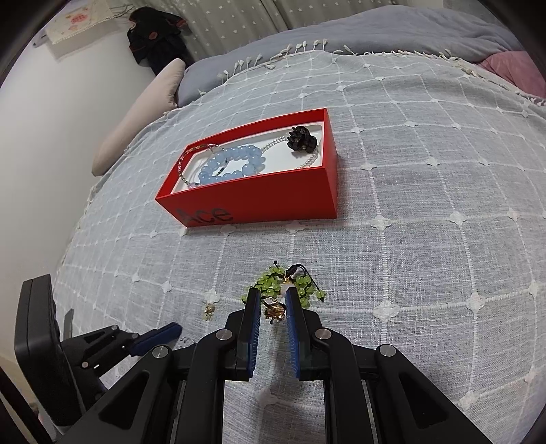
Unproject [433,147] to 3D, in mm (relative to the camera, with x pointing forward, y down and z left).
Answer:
(163, -102, -173)

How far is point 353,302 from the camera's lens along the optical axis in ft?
0.44

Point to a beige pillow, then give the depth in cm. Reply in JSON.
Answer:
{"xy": [137, 116], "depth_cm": 63.5}

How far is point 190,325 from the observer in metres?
0.18

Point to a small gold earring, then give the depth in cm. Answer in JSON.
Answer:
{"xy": [209, 311], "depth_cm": 17.6}

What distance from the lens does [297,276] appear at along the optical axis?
0.16 m

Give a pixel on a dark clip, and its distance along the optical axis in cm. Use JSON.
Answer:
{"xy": [302, 138], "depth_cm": 16.7}

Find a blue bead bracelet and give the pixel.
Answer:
(232, 164)

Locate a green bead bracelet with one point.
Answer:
(283, 283)

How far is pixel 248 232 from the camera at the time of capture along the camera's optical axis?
0.663 ft

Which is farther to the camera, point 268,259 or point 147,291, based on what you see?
point 147,291

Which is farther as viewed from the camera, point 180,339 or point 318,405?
point 180,339

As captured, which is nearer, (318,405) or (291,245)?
(318,405)

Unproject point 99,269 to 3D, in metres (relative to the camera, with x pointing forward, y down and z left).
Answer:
(0.315, 0.058, 0.354)

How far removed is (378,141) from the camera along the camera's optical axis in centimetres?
19.6

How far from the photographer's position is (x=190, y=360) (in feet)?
0.22

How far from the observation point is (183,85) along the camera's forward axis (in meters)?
0.65

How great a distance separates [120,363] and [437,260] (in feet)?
1.16

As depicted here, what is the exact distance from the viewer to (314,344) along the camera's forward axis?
7.6 centimetres

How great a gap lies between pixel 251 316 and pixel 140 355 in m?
0.14

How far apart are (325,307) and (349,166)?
0.14m

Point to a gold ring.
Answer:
(272, 305)

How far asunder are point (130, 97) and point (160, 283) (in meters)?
2.10
